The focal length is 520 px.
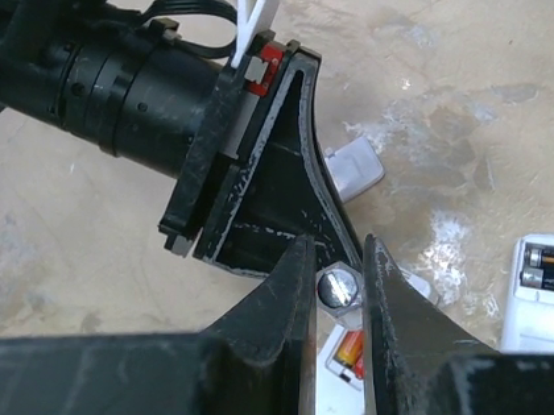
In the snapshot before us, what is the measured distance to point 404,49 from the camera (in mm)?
327

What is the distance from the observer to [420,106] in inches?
12.07

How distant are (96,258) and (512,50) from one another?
30.8 cm

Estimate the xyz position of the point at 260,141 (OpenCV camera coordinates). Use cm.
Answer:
(-0.6, -2.7, 21.1)

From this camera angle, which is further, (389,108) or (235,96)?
(389,108)

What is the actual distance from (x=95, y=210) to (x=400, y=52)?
24.6 centimetres

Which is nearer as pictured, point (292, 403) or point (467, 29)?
point (292, 403)

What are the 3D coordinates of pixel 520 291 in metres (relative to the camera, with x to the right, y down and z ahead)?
(0.113, 0.040, 0.230)

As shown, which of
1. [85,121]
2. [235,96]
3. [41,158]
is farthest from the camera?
[41,158]

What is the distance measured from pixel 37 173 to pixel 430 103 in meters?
0.32

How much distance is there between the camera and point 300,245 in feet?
0.46

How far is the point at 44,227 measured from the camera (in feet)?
1.38

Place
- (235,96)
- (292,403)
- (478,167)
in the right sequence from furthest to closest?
1. (478,167)
2. (235,96)
3. (292,403)

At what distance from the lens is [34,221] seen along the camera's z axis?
1.396 ft

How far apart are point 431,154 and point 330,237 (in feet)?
0.31

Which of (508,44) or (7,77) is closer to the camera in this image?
(7,77)

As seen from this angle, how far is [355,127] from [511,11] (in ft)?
0.40

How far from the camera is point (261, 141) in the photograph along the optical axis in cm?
21.1

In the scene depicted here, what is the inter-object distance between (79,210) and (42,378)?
39.6cm

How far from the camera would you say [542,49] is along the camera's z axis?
11.12 inches

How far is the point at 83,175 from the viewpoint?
420 millimetres

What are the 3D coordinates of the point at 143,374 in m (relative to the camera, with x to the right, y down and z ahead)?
(-0.008, 0.011, 0.035)

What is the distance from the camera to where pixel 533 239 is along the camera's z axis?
23.6 centimetres
